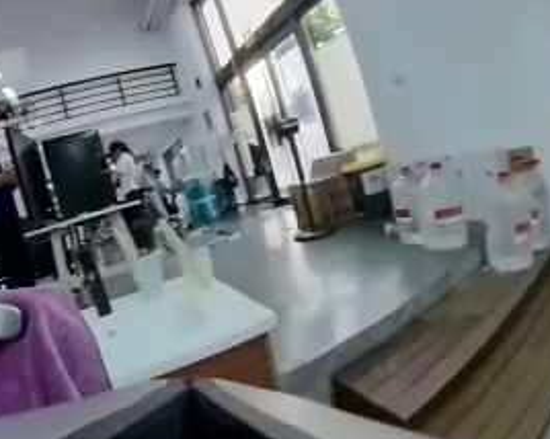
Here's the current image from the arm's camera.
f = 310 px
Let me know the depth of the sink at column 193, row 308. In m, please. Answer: 0.64
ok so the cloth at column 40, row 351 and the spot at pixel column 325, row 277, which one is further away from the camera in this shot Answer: spot at pixel column 325, row 277
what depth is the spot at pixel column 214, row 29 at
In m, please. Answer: 5.30
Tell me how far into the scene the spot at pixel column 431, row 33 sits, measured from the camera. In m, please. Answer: 2.27
